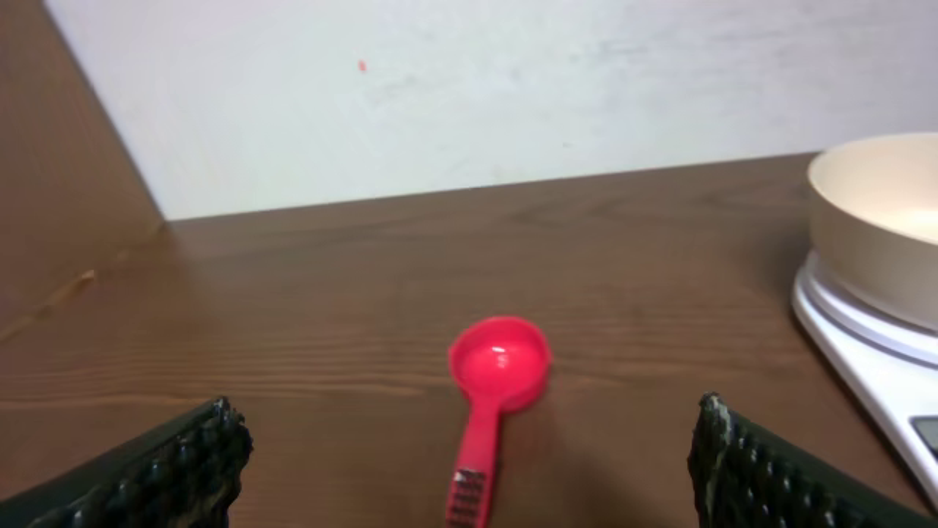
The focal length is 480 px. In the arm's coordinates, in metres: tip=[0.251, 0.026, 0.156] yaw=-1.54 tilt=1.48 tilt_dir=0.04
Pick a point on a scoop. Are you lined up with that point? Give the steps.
Scoop: pixel (500, 352)
Going straight down, the gripper lands: below the image
Offset right in the image ≈ -0.003 m
Offset up in the image ≈ 0.190 m
Image right, in the arm's axes = (cos(yaw), sin(yaw)) = (cos(-1.54), sin(-1.54)) = (0.031, -1.000)
Image up, in the arm's axes = (-sin(yaw), cos(yaw)) = (1.000, 0.031)
Move = offset right * image right + offset up * image up = -0.003 * (0.031, -1.000) + 0.190 * (1.000, 0.031) = (0.190, 0.009) m
Target = tip + move = (0.251, 0.026) + (0.190, 0.009) = (0.441, 0.035) m
Length of the move = sqrt(0.190^2 + 0.009^2) = 0.190 m
Lined up (within 0.02 m)? 0.190 >= 0.02, so no
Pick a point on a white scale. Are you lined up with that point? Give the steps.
White scale: pixel (881, 351)
Going straight down, the gripper lands: below the image
Offset right in the image ≈ 0.219 m
Offset up in the image ≈ 0.145 m
Image right, in the arm's axes = (cos(yaw), sin(yaw)) = (cos(-1.54), sin(-1.54)) = (0.031, -1.000)
Image up, in the arm's axes = (-sin(yaw), cos(yaw)) = (1.000, 0.031)
Move = offset right * image right + offset up * image up = 0.219 * (0.031, -1.000) + 0.145 * (1.000, 0.031) = (0.152, -0.215) m
Target = tip + move = (0.251, 0.026) + (0.152, -0.215) = (0.403, -0.189) m
Length of the move = sqrt(0.152^2 + (-0.215)^2) = 0.263 m
Lined up (within 0.02 m)? 0.263 >= 0.02, so no
